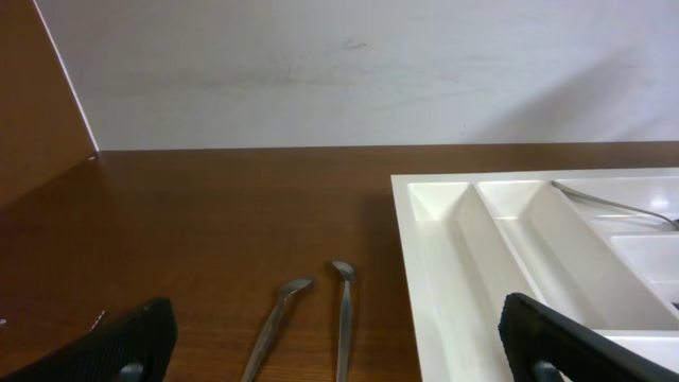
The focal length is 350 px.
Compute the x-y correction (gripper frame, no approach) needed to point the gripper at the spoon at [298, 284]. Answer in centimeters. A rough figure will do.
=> left: 4 cm; down: 16 cm
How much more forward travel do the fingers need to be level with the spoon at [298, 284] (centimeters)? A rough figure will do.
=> 19 cm
